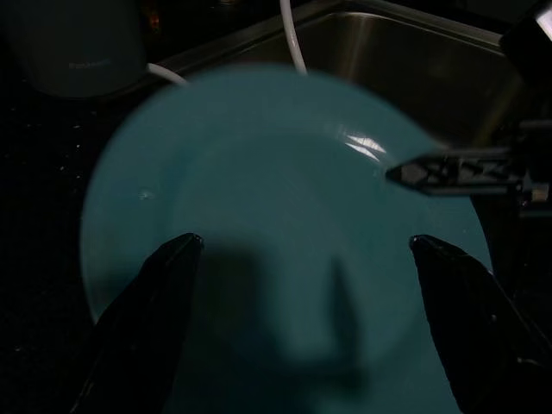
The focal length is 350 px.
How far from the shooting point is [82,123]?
292mm

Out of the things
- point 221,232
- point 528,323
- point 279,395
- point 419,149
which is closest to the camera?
point 528,323

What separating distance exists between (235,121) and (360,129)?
0.079 m

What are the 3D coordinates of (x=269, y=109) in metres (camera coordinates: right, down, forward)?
(-0.005, -0.056, 0.207)

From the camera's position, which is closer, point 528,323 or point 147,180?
point 528,323

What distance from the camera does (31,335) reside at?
0.164 metres

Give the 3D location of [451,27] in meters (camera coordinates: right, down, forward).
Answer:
(0.272, -0.274, 0.541)

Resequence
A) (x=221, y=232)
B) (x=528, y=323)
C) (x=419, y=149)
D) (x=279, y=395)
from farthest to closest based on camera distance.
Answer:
(x=419, y=149)
(x=221, y=232)
(x=279, y=395)
(x=528, y=323)

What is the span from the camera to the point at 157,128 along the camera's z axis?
16.8cm

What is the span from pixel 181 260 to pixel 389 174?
163 millimetres

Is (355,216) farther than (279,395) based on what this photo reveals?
Yes

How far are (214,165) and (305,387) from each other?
0.112 meters

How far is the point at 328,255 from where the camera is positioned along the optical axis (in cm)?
17.2

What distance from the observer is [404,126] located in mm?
232

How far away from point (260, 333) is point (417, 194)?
134 mm

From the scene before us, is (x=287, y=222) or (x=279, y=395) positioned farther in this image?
(x=287, y=222)

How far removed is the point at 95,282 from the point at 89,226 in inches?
1.07

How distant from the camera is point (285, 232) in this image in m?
0.174

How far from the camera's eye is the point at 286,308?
15.0 cm

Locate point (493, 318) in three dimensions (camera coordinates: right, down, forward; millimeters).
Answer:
(44, 24, 69)

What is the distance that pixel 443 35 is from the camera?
55.1 cm

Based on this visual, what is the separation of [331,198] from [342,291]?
55mm

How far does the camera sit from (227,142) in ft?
0.628
